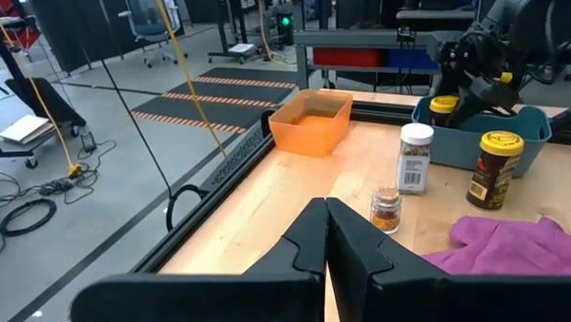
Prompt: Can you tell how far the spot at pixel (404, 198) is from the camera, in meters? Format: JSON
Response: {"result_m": 0.479}

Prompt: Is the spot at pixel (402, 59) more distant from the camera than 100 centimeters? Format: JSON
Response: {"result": true}

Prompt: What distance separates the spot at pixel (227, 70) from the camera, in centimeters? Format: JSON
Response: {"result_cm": 411.5}

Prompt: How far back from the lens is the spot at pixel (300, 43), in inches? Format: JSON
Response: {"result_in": 95.0}

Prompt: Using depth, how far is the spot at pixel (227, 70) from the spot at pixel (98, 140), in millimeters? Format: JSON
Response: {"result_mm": 1921}

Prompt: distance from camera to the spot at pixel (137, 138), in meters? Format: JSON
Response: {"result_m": 2.703}

